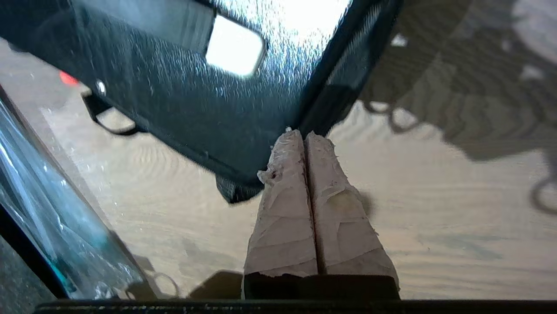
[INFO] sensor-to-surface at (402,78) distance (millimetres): 275
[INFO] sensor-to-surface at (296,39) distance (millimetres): 145
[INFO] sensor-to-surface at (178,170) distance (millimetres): 443
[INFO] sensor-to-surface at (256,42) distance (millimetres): 148
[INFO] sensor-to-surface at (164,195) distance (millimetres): 483
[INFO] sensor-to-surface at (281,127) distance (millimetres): 171
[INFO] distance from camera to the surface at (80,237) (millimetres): 563
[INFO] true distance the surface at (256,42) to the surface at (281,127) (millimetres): 50
